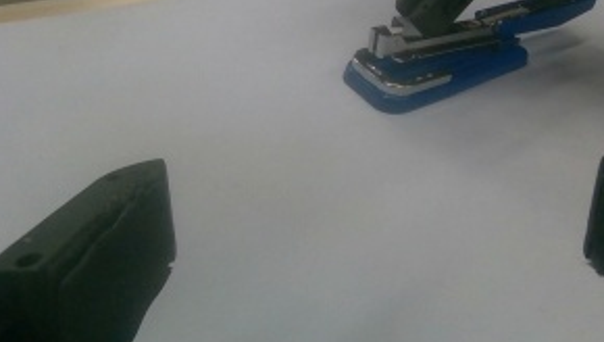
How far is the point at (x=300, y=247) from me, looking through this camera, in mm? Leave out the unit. 194
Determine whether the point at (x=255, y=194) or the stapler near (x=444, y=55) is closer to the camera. point at (x=255, y=194)
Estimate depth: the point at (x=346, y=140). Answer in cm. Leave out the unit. 24.8
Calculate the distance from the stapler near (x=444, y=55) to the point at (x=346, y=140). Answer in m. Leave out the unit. 0.094
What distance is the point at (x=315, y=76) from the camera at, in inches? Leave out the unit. 11.7
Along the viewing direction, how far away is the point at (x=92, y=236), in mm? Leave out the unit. 70
